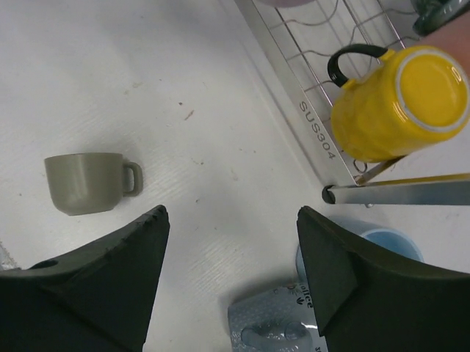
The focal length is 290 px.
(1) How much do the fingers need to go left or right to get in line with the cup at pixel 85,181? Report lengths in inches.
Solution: Left: 5.1 inches.
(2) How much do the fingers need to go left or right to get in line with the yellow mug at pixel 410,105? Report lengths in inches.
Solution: Right: 5.4 inches.
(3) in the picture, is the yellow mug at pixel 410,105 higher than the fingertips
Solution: Yes.
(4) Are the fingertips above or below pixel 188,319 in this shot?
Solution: Above.
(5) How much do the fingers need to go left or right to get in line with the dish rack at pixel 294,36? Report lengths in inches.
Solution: Right: 2.9 inches.
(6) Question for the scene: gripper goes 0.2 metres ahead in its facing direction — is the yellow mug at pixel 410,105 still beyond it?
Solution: No.
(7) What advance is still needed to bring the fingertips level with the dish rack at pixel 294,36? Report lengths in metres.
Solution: 0.282 metres.
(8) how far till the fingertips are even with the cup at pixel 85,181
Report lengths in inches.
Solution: 2.9 inches.
